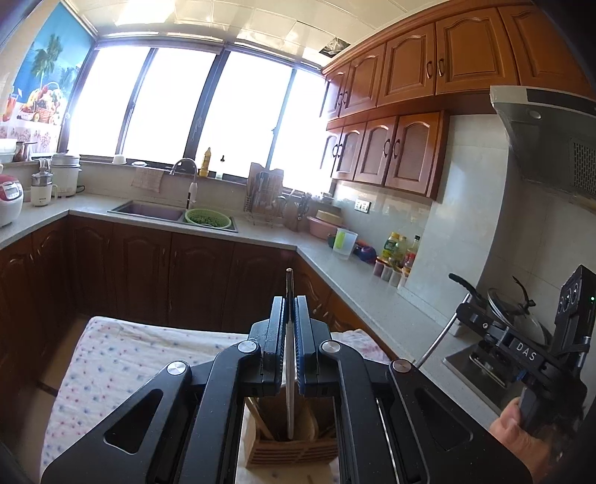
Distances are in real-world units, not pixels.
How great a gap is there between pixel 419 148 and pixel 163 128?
1819 millimetres

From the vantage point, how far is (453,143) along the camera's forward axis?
73.6 cm

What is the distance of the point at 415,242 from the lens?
1125 mm

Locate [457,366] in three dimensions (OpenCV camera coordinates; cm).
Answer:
(47.7, 34.2, 44.2)

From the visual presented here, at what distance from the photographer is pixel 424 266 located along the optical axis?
0.856 meters

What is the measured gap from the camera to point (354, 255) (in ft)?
4.820

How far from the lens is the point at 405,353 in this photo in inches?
20.52

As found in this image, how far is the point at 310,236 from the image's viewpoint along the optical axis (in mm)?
1683

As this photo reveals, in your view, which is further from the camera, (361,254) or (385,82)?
(361,254)

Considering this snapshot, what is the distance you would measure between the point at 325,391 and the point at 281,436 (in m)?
0.236

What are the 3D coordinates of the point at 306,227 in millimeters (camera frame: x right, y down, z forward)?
(154, -132, 1782)

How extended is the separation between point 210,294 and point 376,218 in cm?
119.9

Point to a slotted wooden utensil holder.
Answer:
(291, 452)

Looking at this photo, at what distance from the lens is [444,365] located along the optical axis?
47.0 cm

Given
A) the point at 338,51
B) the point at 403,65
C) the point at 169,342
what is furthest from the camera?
the point at 338,51

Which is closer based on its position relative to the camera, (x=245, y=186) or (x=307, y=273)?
(x=307, y=273)

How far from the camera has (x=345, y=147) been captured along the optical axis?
1.496 meters

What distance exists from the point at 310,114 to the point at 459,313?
6.824ft

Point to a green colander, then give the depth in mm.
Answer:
(205, 218), 1370 mm

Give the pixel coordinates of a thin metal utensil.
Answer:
[289, 357]
